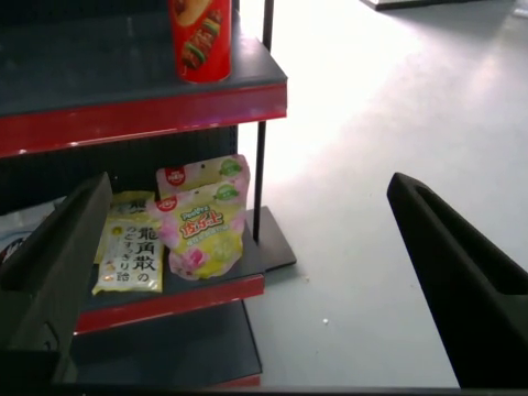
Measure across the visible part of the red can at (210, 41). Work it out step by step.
Real size ~ 6.3 cm
Edge pixels: (173, 41), (230, 41)
Size in pixels = 230 - 173 = 57 px
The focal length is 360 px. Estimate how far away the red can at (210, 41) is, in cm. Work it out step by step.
Distance = focal length * real size / size in pixels = 360 * 6.3 / 57 = 39.8 cm
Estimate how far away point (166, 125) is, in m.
0.411
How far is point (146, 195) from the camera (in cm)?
85.5
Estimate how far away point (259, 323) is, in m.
1.188
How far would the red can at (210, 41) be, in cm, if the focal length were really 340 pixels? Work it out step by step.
Distance = focal length * real size / size in pixels = 340 * 6.3 / 57 = 37.6 cm
